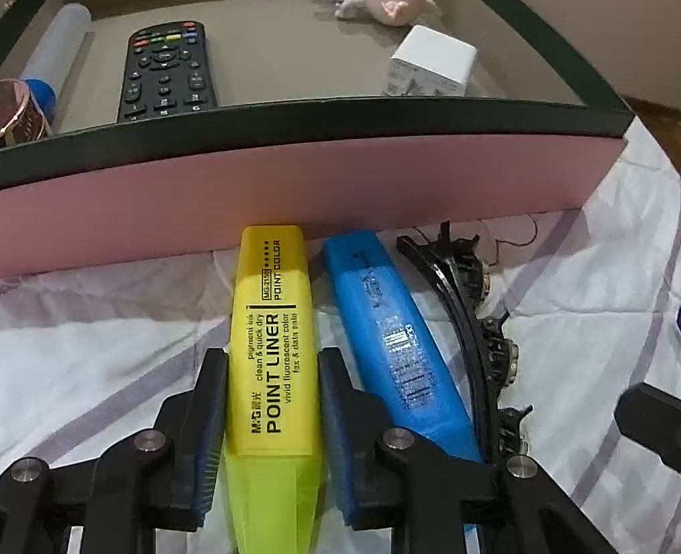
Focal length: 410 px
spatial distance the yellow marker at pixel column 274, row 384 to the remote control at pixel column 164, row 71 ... 15 centimeters
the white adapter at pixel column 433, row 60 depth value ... 18 centimeters
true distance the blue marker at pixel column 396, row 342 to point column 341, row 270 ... 3 centimeters
